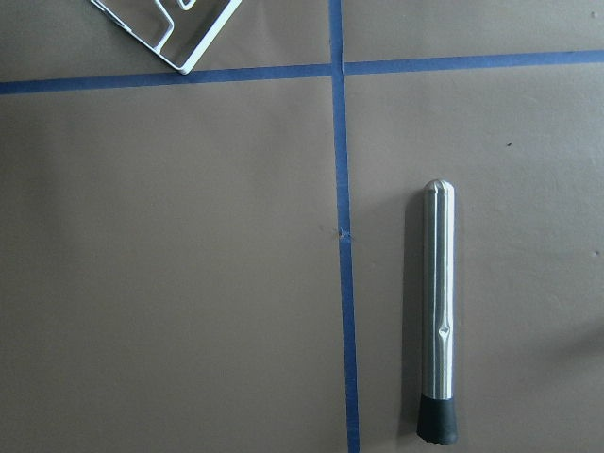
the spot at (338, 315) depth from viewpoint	36.6 centimeters
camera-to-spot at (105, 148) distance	35.9 centimeters
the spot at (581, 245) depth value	36.0 centimeters
